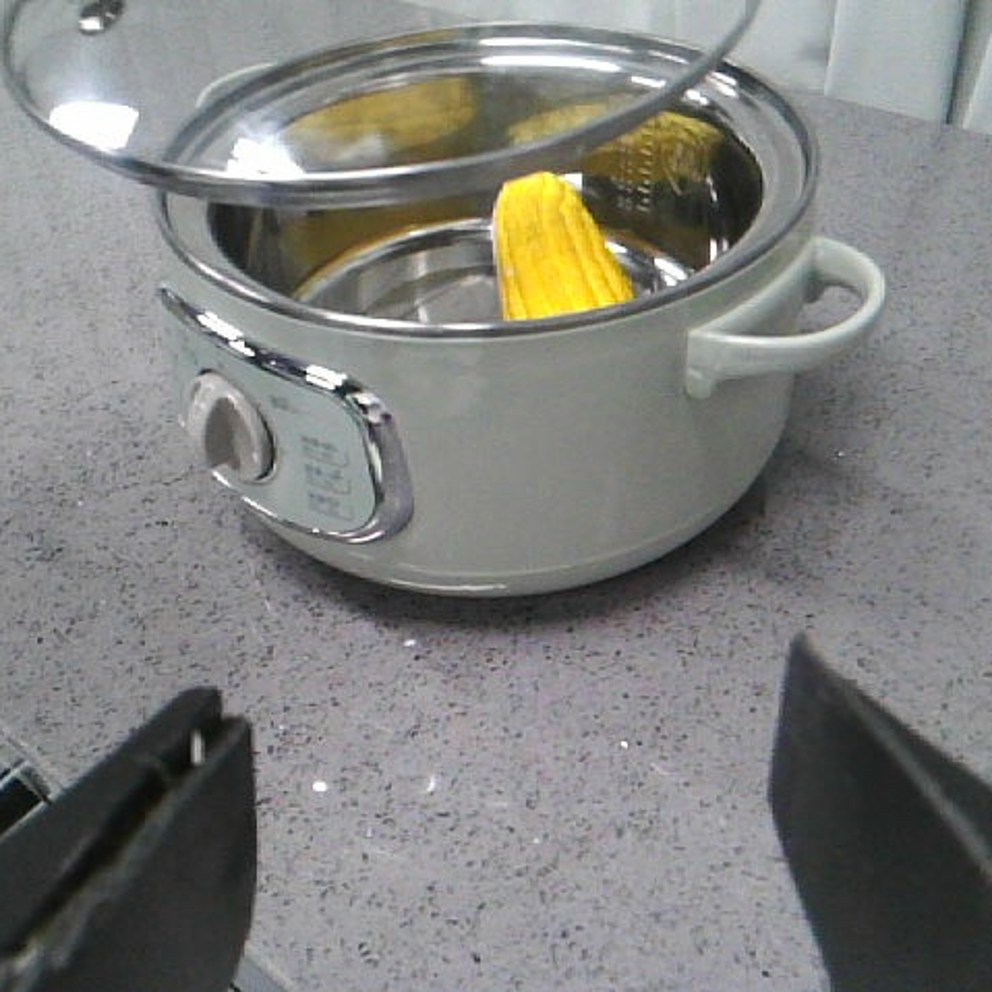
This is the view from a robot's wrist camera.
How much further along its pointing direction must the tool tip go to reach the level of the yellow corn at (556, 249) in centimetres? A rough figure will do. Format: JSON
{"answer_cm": 31}
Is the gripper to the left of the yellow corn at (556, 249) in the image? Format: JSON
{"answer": true}
